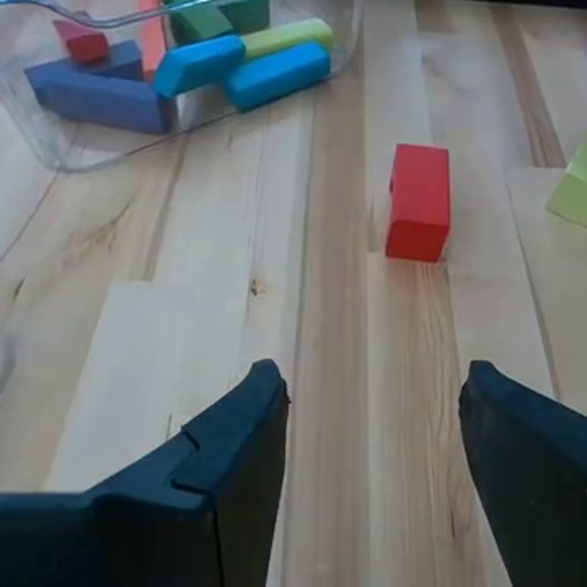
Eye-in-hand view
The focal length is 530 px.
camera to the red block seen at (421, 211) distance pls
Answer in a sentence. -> The red block seen at (421, 211) is at a depth of 10.6in.
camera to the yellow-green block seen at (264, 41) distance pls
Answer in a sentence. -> The yellow-green block seen at (264, 41) is at a depth of 14.4in.
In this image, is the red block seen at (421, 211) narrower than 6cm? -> Yes.
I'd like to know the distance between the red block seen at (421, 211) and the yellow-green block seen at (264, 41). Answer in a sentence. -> The distance of the red block seen at (421, 211) from the yellow-green block seen at (264, 41) is about 7.4in.
